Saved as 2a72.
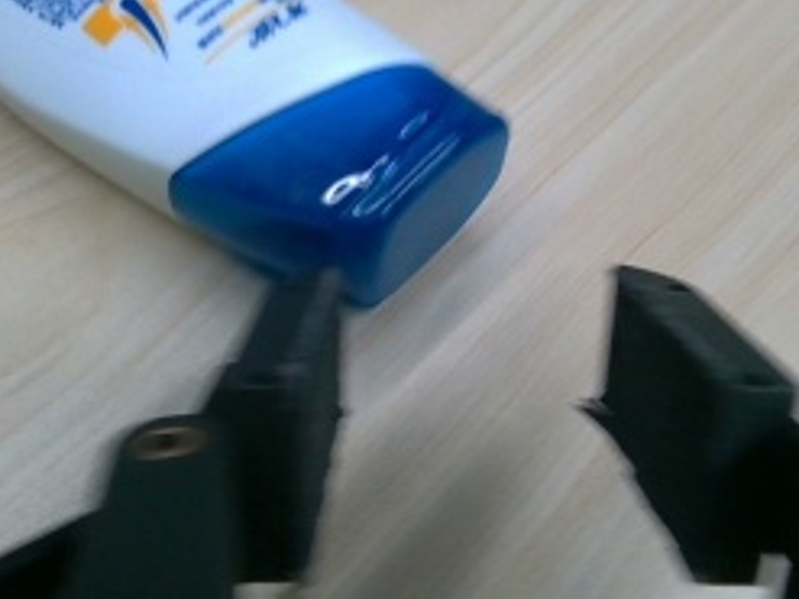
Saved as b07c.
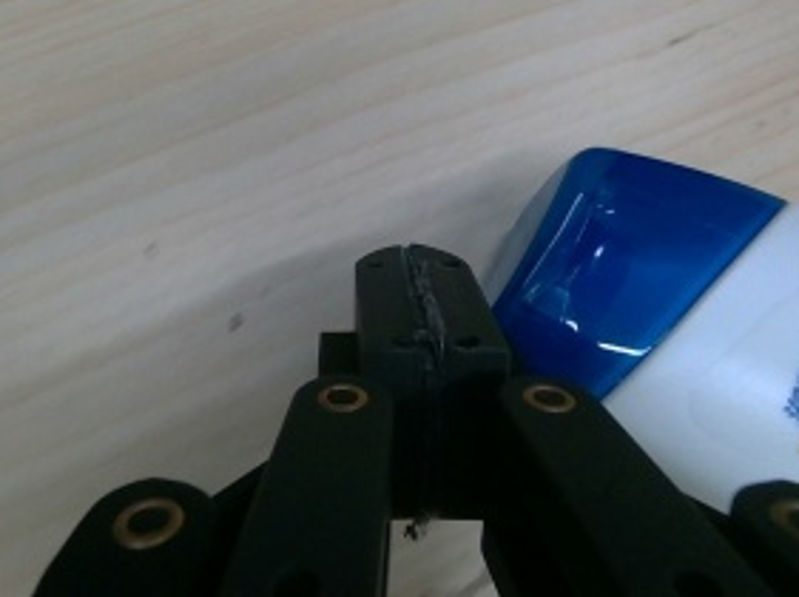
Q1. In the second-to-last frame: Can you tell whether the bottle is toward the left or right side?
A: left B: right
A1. A

